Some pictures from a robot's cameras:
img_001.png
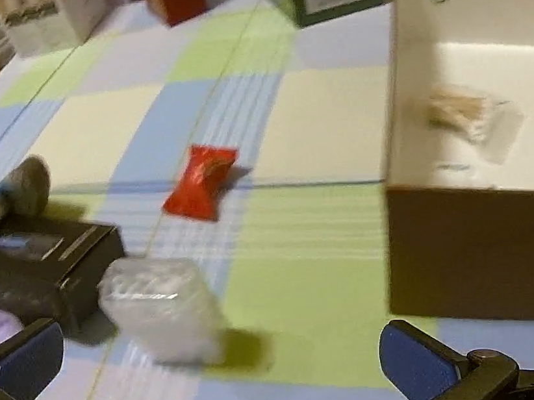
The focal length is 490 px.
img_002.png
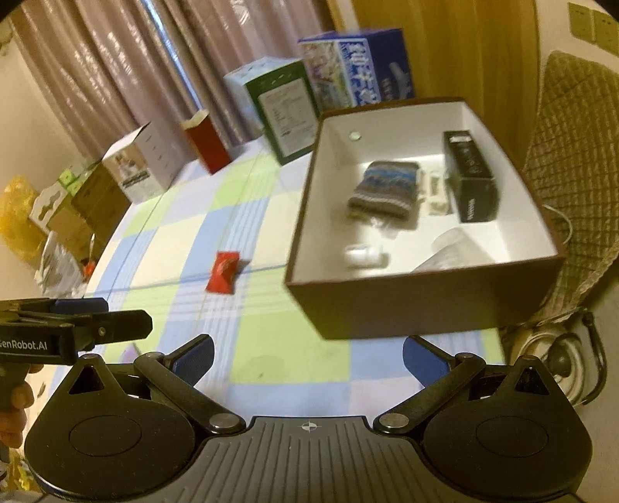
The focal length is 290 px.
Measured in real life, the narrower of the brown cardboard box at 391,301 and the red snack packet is the red snack packet.
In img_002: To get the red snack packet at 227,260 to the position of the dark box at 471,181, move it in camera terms 12.4 inches right, 3.7 inches up and 4.7 inches back.
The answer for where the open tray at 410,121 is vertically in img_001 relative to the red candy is up.
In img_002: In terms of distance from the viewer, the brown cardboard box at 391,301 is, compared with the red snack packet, closer.
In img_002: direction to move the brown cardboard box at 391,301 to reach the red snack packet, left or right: left
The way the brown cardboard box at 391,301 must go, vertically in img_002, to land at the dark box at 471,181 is up.
